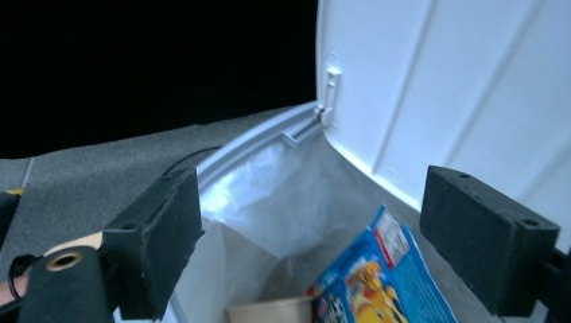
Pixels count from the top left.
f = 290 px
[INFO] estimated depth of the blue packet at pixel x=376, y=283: 7.1 inches
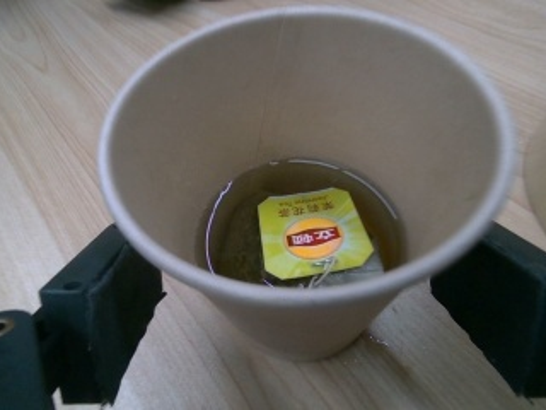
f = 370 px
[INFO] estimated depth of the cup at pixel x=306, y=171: 4.0 inches
